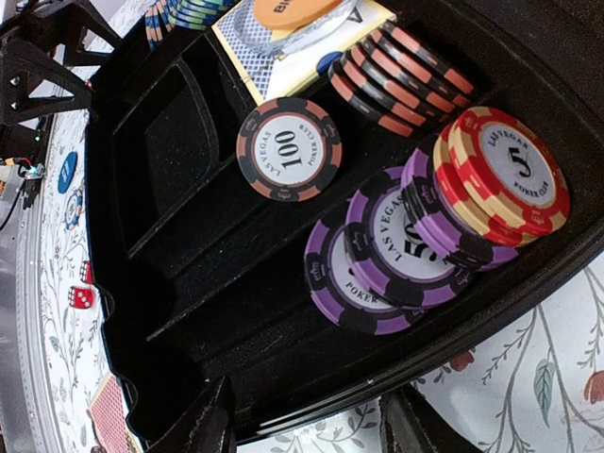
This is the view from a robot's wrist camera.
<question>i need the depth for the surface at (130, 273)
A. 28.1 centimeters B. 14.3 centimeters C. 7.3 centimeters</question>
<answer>B</answer>
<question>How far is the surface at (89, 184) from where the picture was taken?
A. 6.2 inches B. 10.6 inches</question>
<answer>A</answer>
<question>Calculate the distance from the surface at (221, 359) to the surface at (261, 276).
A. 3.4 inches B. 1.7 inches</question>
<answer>B</answer>
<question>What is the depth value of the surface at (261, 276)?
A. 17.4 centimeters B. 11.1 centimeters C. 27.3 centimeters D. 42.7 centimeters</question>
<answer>B</answer>
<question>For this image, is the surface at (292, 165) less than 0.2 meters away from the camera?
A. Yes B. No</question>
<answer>A</answer>
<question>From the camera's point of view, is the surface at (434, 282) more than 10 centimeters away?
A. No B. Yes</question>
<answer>A</answer>
